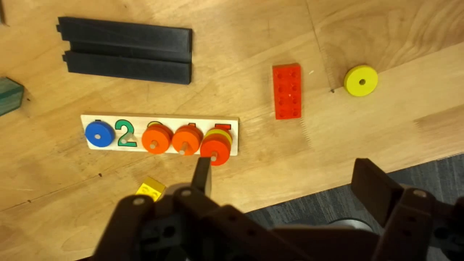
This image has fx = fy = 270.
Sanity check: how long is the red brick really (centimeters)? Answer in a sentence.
The longest measurement of the red brick is around 6.5 cm.

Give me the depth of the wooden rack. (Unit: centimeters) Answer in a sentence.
The wooden rack is at a depth of 35.2 cm.

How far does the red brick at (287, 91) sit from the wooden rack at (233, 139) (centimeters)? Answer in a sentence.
Measured point to point, the wooden rack and the red brick are 9.4 cm apart.

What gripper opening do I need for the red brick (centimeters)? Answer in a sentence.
The breadth of the red brick is about 3.2 cm.

